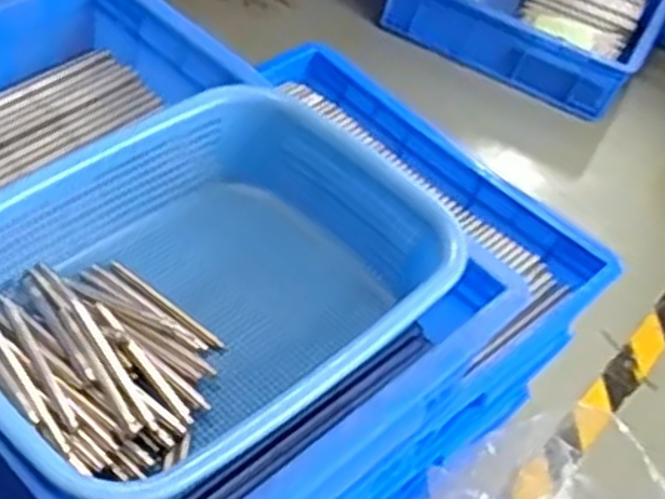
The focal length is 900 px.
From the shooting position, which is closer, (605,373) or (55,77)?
(55,77)

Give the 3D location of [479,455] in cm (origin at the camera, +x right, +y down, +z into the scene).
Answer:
(14.7, 21.6, 97.3)

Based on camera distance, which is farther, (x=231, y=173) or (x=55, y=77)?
(x=55, y=77)

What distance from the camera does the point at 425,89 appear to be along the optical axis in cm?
152.7

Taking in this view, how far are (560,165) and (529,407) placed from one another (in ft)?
1.79

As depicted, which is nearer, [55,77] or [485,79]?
[55,77]

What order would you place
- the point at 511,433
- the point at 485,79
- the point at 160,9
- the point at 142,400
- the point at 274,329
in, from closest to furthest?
the point at 142,400 → the point at 274,329 → the point at 160,9 → the point at 511,433 → the point at 485,79

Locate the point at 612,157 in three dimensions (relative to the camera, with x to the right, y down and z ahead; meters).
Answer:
(0.403, -0.131, 1.480)

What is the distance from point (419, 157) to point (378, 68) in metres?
0.63

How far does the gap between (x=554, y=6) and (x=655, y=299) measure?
58.6cm

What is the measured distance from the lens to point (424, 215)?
0.55m

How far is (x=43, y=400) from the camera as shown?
448 mm

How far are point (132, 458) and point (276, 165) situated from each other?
21.6 centimetres

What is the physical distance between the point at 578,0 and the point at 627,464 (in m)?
0.87

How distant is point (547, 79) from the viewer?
5.009 feet

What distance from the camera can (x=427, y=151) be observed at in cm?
96.4

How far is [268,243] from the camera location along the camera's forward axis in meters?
0.58

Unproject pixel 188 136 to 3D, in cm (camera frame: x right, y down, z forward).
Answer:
(-9.4, -7.2, 58.3)

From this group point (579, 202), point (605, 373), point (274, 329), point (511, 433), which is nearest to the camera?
point (274, 329)

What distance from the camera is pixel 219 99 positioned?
1.920 ft

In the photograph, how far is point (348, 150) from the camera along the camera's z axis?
1.881 feet

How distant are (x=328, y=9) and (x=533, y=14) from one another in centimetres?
33.4

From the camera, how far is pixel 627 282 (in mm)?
1287
